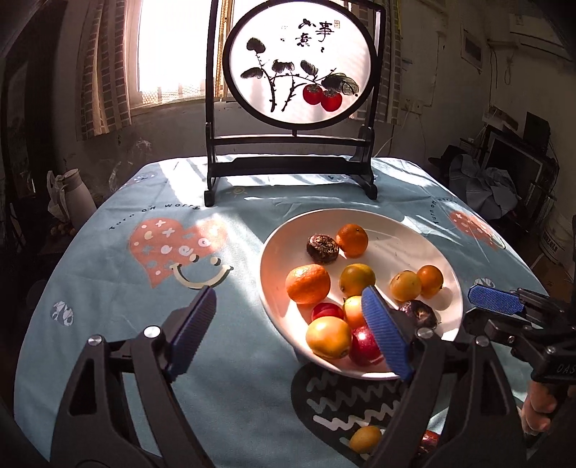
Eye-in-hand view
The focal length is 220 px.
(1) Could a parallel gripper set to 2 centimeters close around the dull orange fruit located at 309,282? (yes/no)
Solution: no
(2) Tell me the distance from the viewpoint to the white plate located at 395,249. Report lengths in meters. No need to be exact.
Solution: 0.31
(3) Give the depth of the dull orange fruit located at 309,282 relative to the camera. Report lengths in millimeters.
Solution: 204
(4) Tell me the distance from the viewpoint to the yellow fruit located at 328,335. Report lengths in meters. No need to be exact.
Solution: 0.15
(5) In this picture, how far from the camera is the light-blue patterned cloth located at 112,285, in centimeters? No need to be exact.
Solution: 21
